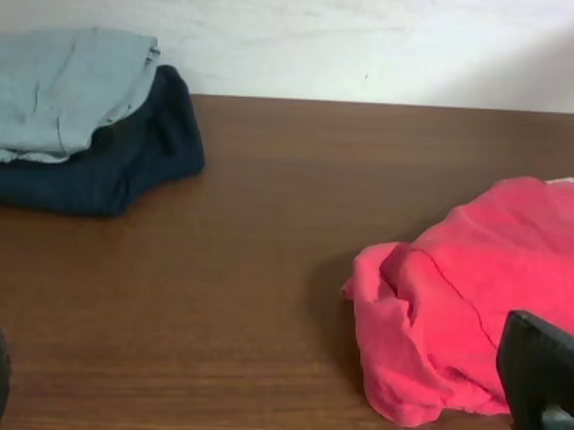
Compute the lateral displacement of the light blue-grey fabric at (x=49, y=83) from the center of the fingertips.
a) right: 179 mm b) left: 179 mm
-> b)
Along the approach vector, what's the offset from the TCP to the light blue-grey fabric?
a) 349 mm b) 3497 mm c) 1622 mm d) 752 mm
-> a)
